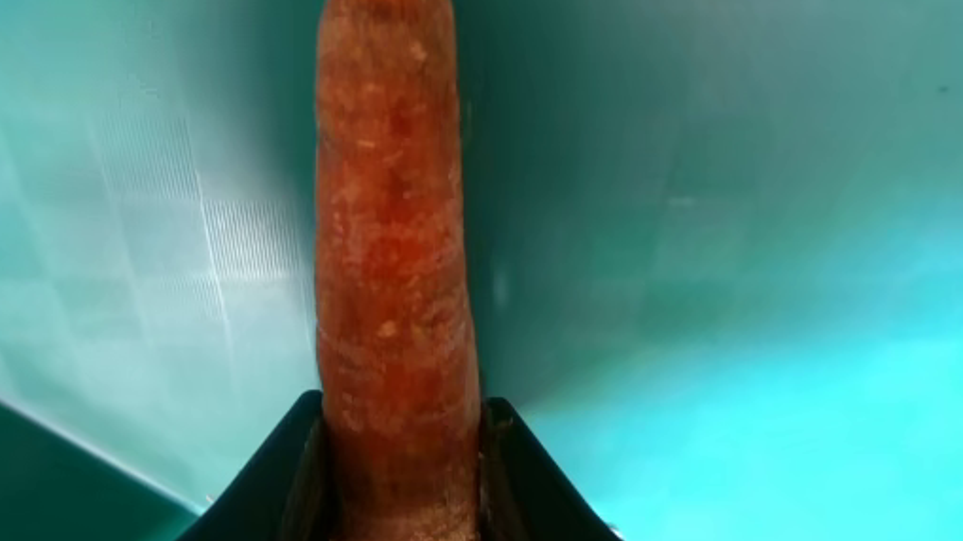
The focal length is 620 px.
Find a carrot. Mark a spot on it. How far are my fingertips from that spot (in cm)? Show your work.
Where the fingertips would meet: at (398, 425), depth ≈ 9.5 cm
Carrot: at (396, 328), depth ≈ 7.1 cm
Forward = object depth − fingertip depth = 7.1 − 9.5 = -2.4 cm
Right of the fingertips ≈ 0.0 cm
Down from the fingertips ≈ -2.0 cm
Straight-line distance = √(forward² + right² + down²) = √((-2.4)² + 0.0² + (-2.0)²) = 3.1 cm
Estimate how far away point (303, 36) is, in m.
0.075
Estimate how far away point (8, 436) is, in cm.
10.2
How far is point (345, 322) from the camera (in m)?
0.073
